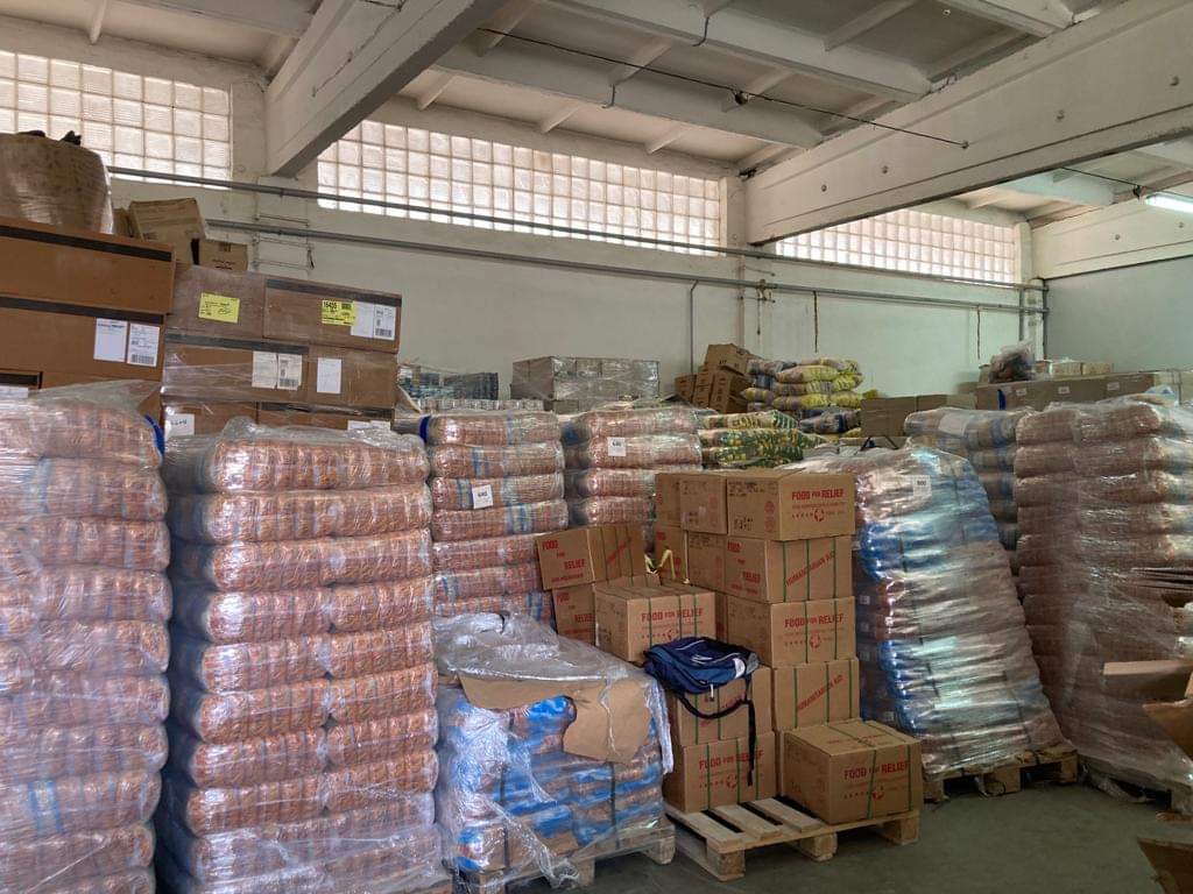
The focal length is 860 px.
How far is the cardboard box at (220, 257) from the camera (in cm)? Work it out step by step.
Opposite edges: (193, 250), (249, 259)
Actual size ≈ 29.2 cm
Size in pixels = √((249 - 193)² + (259 - 250)²) = 57 px
Depth = focal length × actual size / size in pixels = 860 × 29.2 / 57 = 440.6 cm
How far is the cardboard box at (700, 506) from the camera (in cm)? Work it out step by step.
Opposite edges: (704, 470), (704, 533)
Actual size ≈ 31.3 cm
Size in pixels = 533 - 470 = 63 px
Depth = focal length × actual size / size in pixels = 860 × 31.3 / 63 = 427.3 cm
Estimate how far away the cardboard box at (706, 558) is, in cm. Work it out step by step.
Opposite edges: (705, 534), (704, 588)
Actual size ≈ 27.1 cm
Size in pixels = √((705 - 704)² + (588 - 534)²) = 54 px
Depth = focal length × actual size / size in pixels = 860 × 27.1 / 54 = 431.6 cm
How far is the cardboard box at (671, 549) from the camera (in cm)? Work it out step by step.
Opposite edges: (668, 524), (668, 580)
Actual size ≈ 29.3 cm
Size in pixels = 580 - 524 = 56 px
Depth = focal length × actual size / size in pixels = 860 × 29.3 / 56 = 450.0 cm
